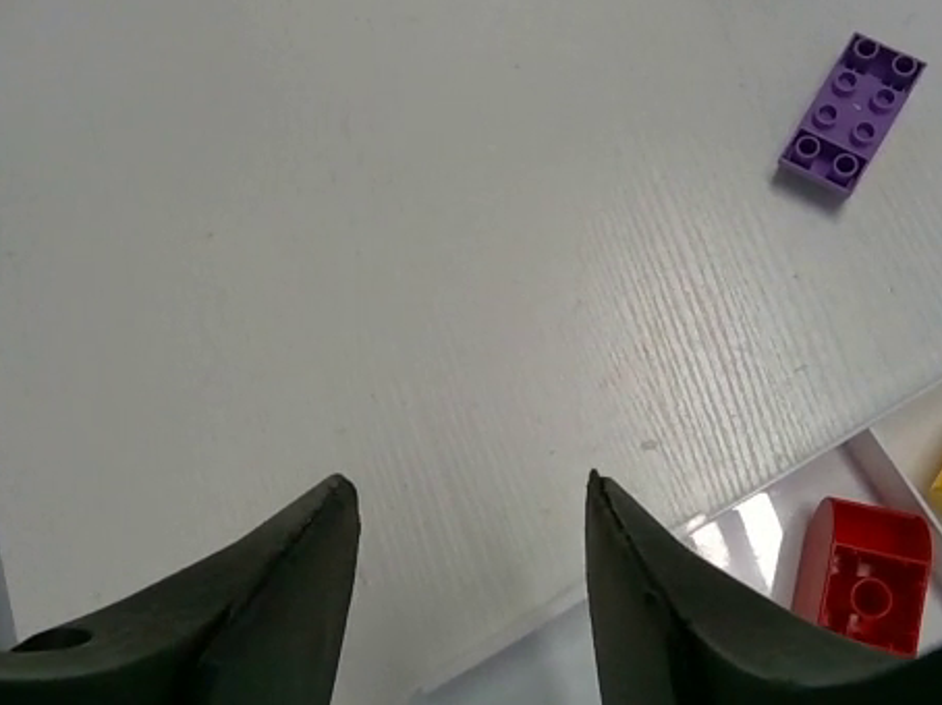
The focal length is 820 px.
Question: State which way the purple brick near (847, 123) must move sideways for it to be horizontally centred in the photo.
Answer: left

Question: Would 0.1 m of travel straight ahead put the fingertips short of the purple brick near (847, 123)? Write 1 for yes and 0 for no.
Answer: 1

